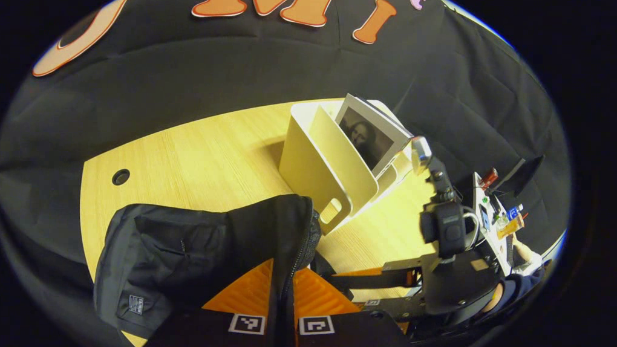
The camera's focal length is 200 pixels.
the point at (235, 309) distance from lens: 6.4 cm
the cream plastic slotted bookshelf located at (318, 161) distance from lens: 34.5 cm
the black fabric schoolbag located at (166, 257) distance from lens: 23.5 cm
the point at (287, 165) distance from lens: 44.8 cm
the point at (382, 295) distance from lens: 33.5 cm
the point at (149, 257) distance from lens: 21.8 cm
